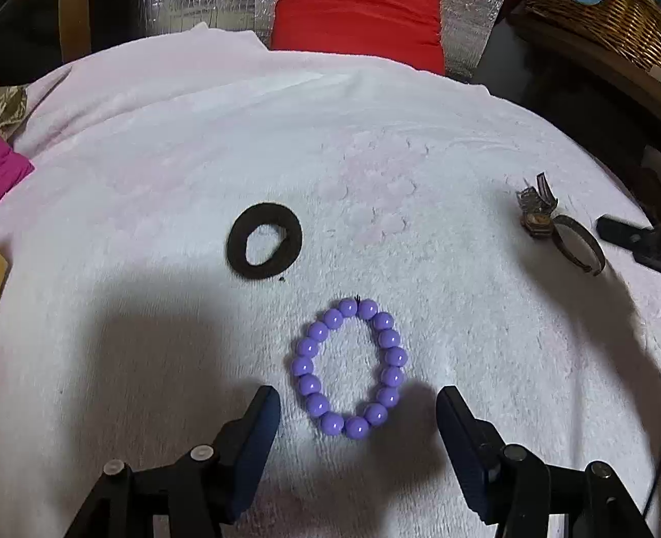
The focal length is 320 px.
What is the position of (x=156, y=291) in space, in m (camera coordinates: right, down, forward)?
(-0.091, 0.009, 0.146)

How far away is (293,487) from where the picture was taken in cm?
9.6

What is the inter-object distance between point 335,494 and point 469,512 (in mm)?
57

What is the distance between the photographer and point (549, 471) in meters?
0.054

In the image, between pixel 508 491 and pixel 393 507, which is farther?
pixel 393 507

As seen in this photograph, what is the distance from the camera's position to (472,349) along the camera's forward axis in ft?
0.452

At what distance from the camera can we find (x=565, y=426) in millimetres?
112

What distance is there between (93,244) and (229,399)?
0.140 m

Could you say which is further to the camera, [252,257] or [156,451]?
[252,257]

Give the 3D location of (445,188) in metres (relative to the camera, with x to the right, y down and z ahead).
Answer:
(0.085, -0.062, 0.220)

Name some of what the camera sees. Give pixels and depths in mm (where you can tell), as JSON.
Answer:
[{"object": "wicker basket", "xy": [607, 12]}, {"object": "black hair tie", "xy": [264, 241]}, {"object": "white towel", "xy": [152, 165], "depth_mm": 214}, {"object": "red cushion", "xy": [359, 15]}, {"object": "bangle", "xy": [579, 243]}, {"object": "purple bead bracelet", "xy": [351, 367]}]

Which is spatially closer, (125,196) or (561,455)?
(561,455)

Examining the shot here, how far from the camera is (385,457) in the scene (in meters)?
0.105

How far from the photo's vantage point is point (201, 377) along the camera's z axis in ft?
0.398

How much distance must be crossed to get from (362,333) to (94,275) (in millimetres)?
157

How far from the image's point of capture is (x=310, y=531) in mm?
84

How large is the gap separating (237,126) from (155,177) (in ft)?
0.309

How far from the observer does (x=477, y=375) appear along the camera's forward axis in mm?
129
